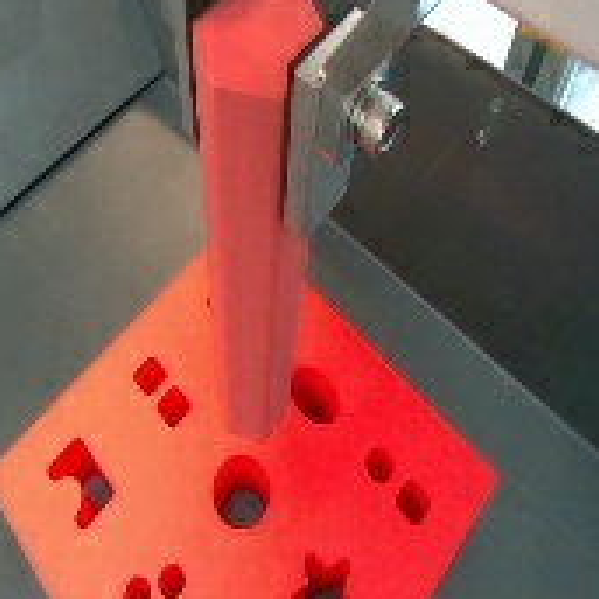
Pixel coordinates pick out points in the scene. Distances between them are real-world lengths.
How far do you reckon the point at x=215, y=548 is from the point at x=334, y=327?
13.9 centimeters.

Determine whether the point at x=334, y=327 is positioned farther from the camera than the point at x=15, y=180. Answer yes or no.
No.

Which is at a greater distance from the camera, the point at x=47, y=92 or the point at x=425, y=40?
The point at x=47, y=92.

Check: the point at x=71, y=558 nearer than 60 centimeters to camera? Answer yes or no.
Yes.

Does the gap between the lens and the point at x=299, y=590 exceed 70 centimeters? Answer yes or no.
No.

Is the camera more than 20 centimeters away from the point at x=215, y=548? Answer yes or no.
Yes.

